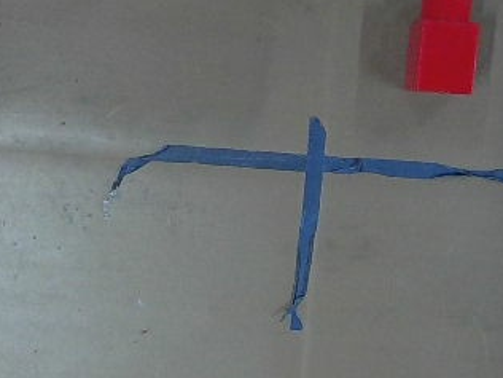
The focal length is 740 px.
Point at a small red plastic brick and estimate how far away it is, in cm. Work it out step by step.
Location: (443, 37)
Endpoints: (411, 36), (477, 41)
Size in pixels = sqrt((477 - 411)^2 + (41 - 36)^2) = 66 px
Actual size ≈ 3.4 cm
Distance from the camera = focal length * actual size / size in pixels = 740 * 3.4 / 66 = 38.1 cm
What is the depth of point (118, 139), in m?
0.430
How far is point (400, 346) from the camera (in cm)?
45.1
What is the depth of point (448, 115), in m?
0.426
